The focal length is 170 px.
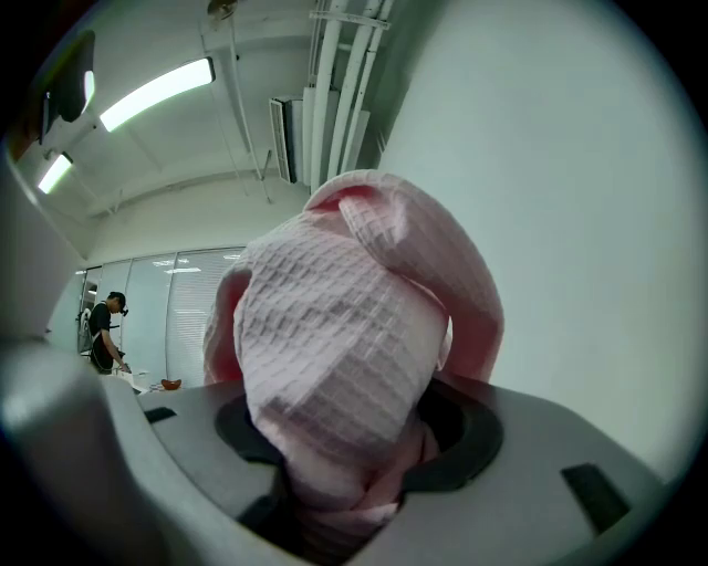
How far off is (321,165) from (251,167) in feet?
4.98

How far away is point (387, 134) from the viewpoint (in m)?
0.87

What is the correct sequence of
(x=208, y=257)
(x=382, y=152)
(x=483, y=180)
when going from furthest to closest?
1. (x=208, y=257)
2. (x=382, y=152)
3. (x=483, y=180)

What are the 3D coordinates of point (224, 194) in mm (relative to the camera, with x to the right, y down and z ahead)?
(-2044, -1367, 2021)

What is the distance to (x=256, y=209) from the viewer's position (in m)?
2.13

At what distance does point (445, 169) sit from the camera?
49.9 cm

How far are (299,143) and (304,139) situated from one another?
10.7 cm

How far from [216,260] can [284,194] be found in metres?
1.40

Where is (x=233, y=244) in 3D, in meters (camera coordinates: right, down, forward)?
(-1.647, -0.502, 1.945)

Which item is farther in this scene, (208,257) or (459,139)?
(208,257)

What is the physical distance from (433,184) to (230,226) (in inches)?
99.66

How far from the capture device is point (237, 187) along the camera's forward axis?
2.09 metres

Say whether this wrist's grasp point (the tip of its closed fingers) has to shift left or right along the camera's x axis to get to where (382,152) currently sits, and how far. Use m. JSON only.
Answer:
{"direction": "right", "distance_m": 0.192}

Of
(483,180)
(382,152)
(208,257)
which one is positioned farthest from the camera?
(208,257)

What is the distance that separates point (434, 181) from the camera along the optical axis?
0.57 metres

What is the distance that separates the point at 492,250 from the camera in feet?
1.24

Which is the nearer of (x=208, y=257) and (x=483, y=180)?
(x=483, y=180)

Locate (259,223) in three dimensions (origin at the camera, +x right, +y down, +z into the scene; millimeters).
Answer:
(-1358, -820, 2100)

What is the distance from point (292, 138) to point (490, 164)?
154.2 centimetres

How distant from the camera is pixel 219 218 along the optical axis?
194.6 centimetres

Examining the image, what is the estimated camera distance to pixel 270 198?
7.270 ft

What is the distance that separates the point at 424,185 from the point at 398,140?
0.41 meters

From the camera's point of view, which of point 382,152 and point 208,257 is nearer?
point 382,152

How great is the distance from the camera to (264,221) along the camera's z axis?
2.13 metres

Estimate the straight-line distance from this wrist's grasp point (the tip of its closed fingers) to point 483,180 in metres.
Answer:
0.56

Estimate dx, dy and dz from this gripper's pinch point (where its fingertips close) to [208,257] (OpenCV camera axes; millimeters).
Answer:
(-2038, -399, 1763)
